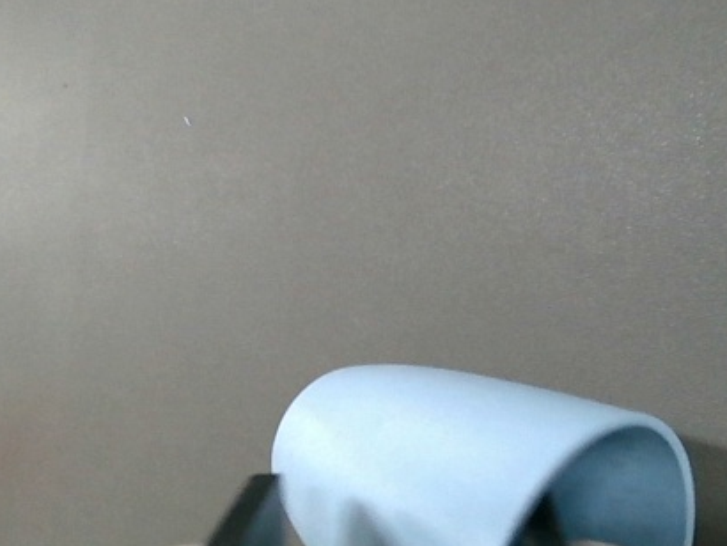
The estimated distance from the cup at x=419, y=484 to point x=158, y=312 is 11 inches.
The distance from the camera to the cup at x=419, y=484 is 6 inches.
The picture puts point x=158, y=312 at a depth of 15 inches.
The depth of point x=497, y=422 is 6 inches.
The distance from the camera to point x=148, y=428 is 15 inches.
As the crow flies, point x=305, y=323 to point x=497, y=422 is 6 inches.
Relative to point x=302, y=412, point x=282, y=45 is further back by 5 inches.
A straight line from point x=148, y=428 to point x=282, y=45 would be 8 inches long.
